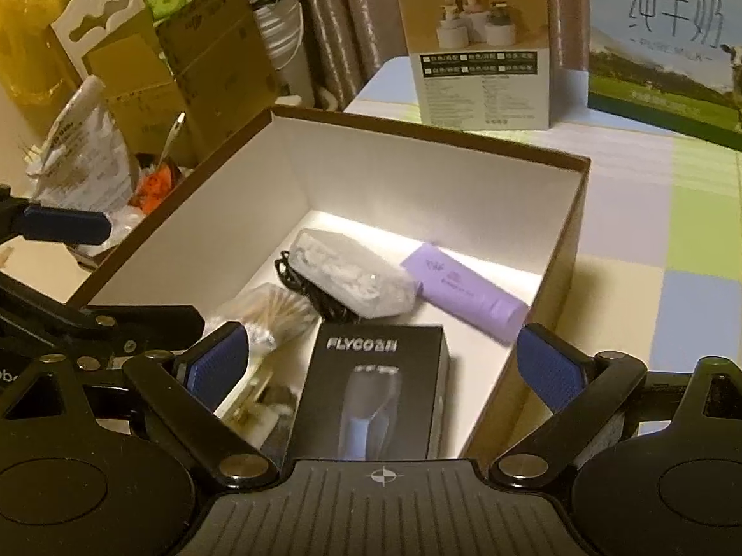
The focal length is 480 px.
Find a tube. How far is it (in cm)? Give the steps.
Position in the image: (466, 291)
Endpoints: (450, 313), (476, 273)
Size in pixels = √((476 − 450)² + (313 − 273)²) = 48 px
Physical size ≈ 3.2 cm
Depth = focal length × physical size ÷ size in pixels = 480 × 3.2 ÷ 48 = 32.0 cm
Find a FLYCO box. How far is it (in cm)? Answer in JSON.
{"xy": [372, 391], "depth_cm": 24.7}
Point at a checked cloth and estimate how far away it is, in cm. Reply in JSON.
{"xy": [734, 258], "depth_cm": 29.5}
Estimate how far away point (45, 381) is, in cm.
6.9
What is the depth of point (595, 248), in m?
0.338
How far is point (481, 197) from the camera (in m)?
0.303
